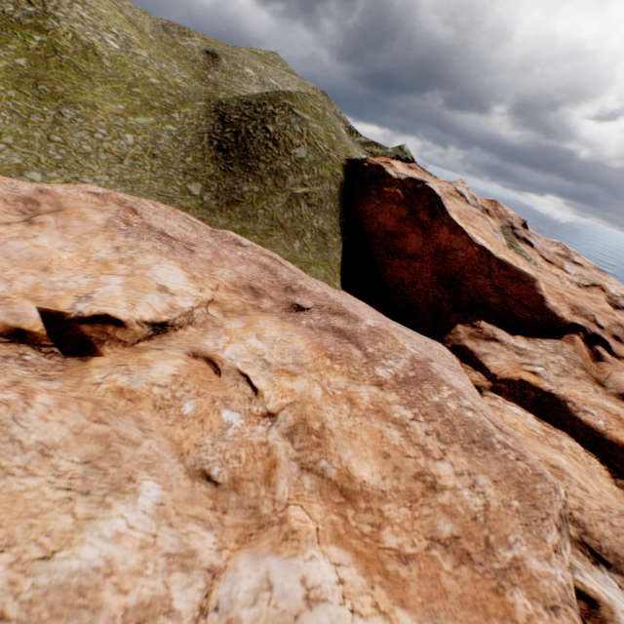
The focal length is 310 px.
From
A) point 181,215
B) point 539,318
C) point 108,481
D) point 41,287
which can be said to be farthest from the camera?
point 539,318

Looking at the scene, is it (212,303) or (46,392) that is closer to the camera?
(46,392)

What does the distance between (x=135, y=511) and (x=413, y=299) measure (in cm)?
2360

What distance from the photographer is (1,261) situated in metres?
14.2

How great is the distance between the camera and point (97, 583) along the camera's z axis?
24.3ft

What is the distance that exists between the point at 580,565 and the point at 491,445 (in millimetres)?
4175

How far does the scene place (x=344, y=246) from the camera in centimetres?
2889

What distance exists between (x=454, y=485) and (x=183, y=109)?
3984 cm

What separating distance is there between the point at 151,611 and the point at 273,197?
26390mm

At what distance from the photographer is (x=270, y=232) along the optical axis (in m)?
25.8

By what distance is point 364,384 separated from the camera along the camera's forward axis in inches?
568

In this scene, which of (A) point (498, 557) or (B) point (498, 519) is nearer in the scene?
(A) point (498, 557)

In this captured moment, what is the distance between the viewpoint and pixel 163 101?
33281mm

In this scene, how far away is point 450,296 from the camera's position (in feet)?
86.6

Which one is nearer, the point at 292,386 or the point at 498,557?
the point at 498,557

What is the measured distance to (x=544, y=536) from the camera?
1035 cm

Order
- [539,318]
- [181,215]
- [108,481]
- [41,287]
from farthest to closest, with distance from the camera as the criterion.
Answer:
[539,318], [181,215], [41,287], [108,481]

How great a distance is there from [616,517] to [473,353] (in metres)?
12.5

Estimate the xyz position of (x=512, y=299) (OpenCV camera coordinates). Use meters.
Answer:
(16.88, -1.03, 26.28)

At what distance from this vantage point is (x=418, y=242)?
90.8 feet

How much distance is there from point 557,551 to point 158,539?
1250 centimetres

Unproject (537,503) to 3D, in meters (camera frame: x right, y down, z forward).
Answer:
(8.05, 6.83, 11.12)

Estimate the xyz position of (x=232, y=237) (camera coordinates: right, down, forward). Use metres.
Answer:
(-5.59, -5.25, 21.95)
